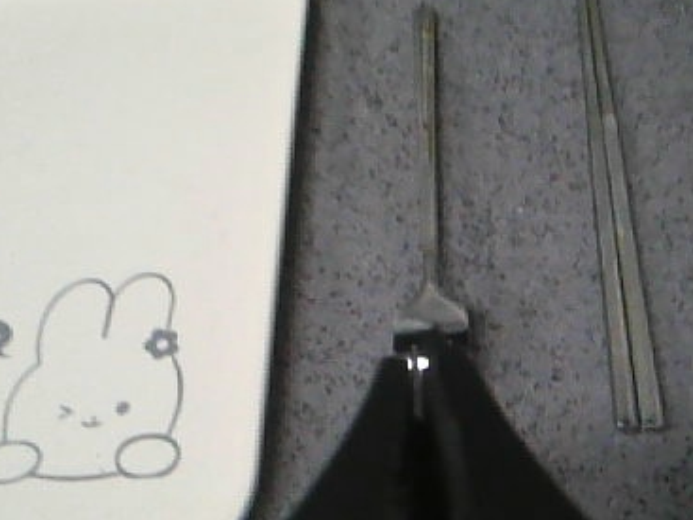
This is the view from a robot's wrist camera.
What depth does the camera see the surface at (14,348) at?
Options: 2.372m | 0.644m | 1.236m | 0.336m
0.336m

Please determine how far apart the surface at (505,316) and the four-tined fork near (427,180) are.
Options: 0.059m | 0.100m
0.059m

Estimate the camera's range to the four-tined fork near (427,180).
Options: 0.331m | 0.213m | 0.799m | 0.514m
0.331m

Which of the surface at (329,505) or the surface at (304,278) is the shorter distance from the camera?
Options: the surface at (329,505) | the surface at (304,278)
the surface at (329,505)

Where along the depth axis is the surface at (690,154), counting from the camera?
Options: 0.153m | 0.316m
0.316m

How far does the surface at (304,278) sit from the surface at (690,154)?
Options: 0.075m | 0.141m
0.141m

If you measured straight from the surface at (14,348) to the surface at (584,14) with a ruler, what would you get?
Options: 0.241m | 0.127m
0.241m

